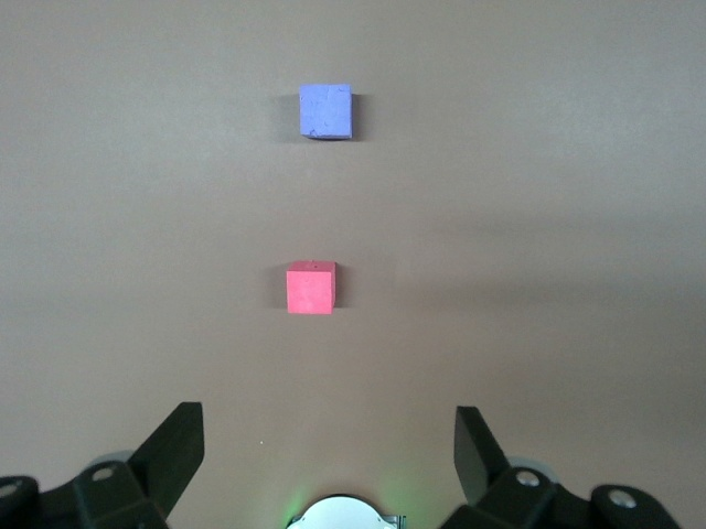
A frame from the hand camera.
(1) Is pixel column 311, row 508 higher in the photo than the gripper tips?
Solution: No.
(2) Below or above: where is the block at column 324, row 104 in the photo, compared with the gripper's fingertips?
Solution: Above.
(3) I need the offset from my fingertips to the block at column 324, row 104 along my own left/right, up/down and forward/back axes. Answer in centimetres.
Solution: 2.9 cm to the left, 23.1 cm up, 37.4 cm forward.
